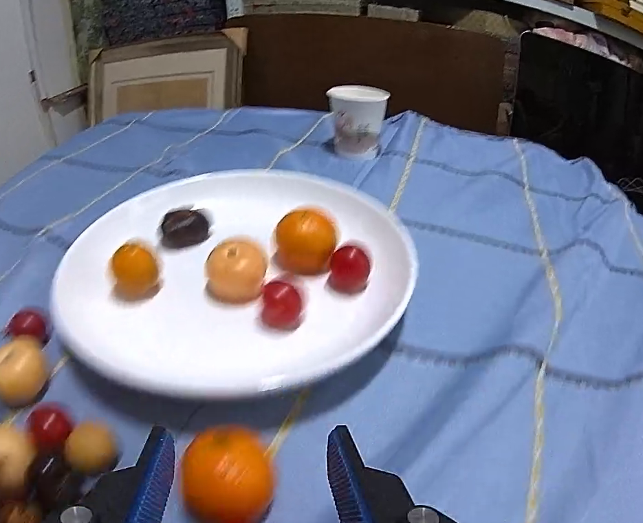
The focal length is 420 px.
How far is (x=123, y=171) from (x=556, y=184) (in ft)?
1.88

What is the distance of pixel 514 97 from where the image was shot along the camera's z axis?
3.609 feet

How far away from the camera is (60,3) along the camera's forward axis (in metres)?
1.17

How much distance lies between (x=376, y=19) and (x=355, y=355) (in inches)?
49.43

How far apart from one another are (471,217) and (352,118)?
0.18m

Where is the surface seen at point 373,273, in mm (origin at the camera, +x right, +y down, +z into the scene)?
(38, 8, 304)

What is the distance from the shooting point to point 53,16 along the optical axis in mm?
1172

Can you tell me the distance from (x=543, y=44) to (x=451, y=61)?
300 millimetres

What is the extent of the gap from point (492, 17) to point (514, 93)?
261 mm

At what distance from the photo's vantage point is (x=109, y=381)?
23.2 centimetres

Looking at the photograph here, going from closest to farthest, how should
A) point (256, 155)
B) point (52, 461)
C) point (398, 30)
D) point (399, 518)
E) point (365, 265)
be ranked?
point (399, 518) < point (52, 461) < point (365, 265) < point (256, 155) < point (398, 30)

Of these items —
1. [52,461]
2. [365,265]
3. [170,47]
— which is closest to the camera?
[52,461]

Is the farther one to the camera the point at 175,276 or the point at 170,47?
the point at 170,47

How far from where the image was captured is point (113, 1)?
1.34 meters

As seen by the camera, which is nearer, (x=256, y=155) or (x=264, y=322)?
(x=264, y=322)

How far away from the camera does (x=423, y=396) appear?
0.774 ft

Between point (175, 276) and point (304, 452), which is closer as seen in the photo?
point (304, 452)

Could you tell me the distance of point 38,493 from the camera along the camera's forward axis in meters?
0.15

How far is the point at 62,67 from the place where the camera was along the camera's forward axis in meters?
1.30

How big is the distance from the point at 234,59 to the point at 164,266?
3.868 ft

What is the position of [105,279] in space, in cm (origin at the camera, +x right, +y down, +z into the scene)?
(-16.3, 1.0, 29.3)

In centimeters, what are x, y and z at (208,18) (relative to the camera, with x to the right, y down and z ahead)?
(-36.4, -90.8, 133.3)

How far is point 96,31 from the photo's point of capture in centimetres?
139.2
